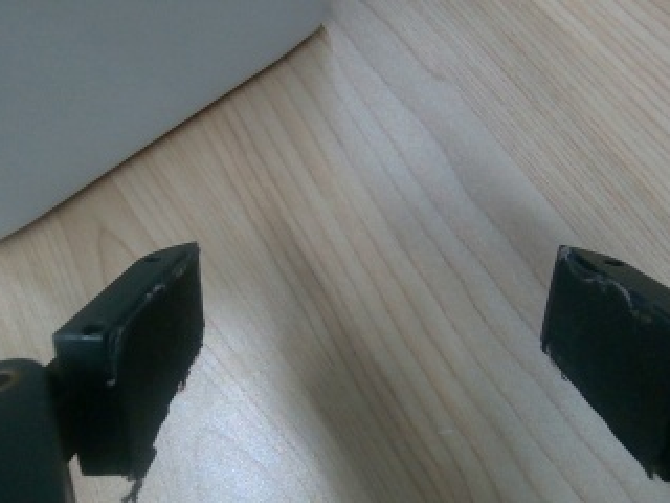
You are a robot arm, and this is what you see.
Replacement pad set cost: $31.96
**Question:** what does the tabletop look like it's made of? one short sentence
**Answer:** It looks like light wood or a wood-grain laminate.

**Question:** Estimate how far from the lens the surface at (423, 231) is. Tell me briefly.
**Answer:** The depth is 14.9 centimetres.

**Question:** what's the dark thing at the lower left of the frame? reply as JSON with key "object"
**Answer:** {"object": "gripper finger"}

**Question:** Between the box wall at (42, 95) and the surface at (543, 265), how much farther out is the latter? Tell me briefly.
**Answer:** Just about 2.9 centimetres.

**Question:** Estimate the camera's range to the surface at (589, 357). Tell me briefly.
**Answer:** The camera is 8.5 centimetres from the surface at (589, 357).

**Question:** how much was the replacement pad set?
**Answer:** $31.96

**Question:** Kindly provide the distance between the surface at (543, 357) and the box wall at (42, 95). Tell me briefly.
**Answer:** Around 15.6 centimetres.

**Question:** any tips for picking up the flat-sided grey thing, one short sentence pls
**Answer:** Move the camera to see all of it first, since most of it is out of frame, then grip it gently.

